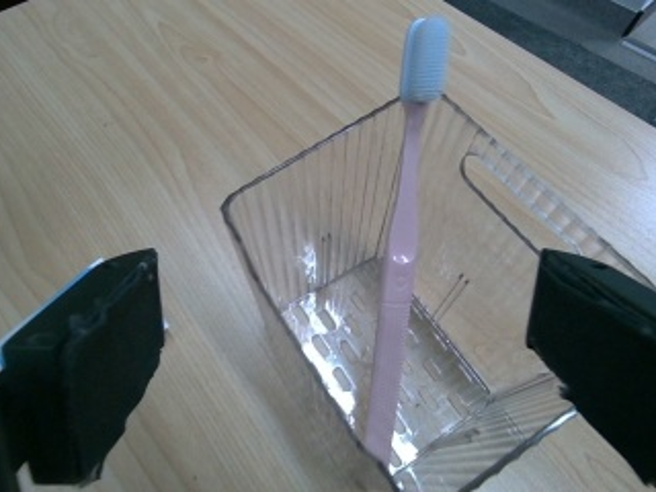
Input: Please estimate how far the spot at pixel (458, 113) lies from the pink toothbrush located at (398, 267). Measure in cm. Return JSON.
Output: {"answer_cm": 5.9}
Input: Which one is farther, camera-wise: the spot at pixel (329, 226) or the pink toothbrush located at (398, 267)? Return JSON.
Output: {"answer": "spot at pixel (329, 226)"}
Input: Camera-to-spot at pixel (261, 171) range in cm? Return JSON.
Output: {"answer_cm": 28.9}
Input: Which is further into the scene, the spot at pixel (613, 285) or the spot at pixel (343, 74)? Return JSON.
Output: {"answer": "spot at pixel (343, 74)"}
Input: Does the spot at pixel (642, 42) lie beyond 290 centimeters of the camera? Return JSON.
Output: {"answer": false}
Input: How much further away from here is the spot at pixel (540, 152) than the spot at pixel (458, 113) in cm? Return JSON.
Output: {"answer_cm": 14.8}
Input: Estimate, in the real 3D scene, the distance from the spot at pixel (261, 171) to the spot at pixel (613, 285). Measure in cm. Return JSON.
Output: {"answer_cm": 23.6}
Input: Find the distance between the spot at pixel (642, 42) and the spot at pixel (329, 226). Measure in cm. Return JSON.
Output: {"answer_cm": 156.7}
